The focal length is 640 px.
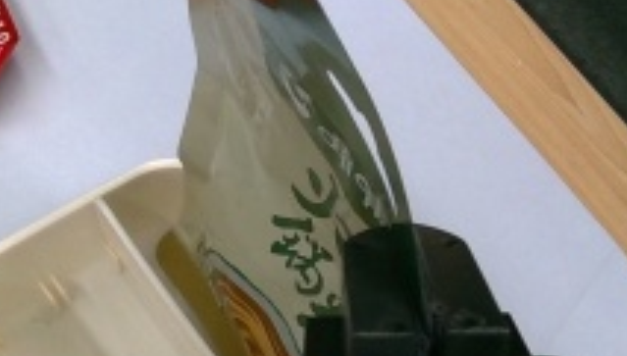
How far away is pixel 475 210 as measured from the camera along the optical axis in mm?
289

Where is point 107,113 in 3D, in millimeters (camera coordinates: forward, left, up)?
(268, 84, 26)

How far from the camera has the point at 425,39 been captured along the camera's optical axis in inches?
12.59

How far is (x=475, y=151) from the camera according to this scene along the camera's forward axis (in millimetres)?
301

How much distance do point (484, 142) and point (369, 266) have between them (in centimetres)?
22.1

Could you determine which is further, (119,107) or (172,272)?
(119,107)

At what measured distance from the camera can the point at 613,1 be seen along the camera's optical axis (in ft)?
4.418

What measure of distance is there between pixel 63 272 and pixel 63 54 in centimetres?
10.1

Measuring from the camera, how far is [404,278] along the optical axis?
93mm

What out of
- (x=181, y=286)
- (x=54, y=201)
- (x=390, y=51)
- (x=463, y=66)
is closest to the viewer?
(x=181, y=286)

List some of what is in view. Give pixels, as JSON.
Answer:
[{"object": "packet", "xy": [289, 154]}]

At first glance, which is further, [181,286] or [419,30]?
[419,30]

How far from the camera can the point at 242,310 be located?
0.640 feet

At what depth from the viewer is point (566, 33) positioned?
1.287 metres

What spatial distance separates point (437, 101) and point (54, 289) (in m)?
0.187

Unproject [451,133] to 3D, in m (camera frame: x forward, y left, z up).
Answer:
(0.302, -0.066, 0.020)

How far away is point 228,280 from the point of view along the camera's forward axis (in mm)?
196

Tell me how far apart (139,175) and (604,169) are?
25.1cm
